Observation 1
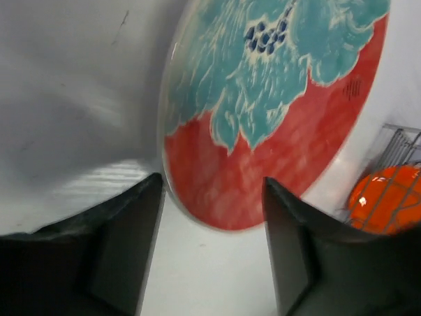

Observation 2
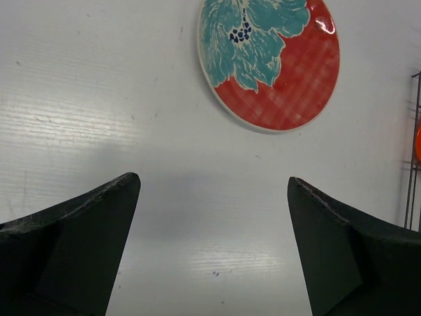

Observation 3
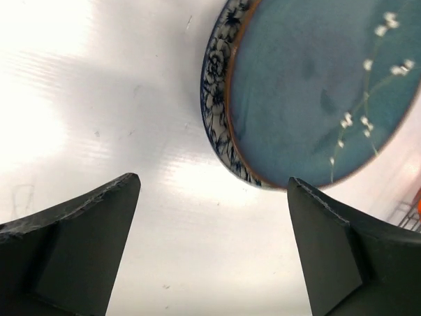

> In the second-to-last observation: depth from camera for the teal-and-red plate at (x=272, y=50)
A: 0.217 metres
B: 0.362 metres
B: 0.362 metres
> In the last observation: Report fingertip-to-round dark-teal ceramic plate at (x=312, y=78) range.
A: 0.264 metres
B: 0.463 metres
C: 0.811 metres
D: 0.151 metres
D: 0.151 metres
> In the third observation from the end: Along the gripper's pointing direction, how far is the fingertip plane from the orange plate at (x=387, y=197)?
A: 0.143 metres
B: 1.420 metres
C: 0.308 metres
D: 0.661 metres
A: 0.143 metres
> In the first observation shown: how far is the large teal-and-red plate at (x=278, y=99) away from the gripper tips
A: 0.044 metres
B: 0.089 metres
B: 0.089 metres
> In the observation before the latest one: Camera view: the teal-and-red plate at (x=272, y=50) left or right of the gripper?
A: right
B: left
A: right
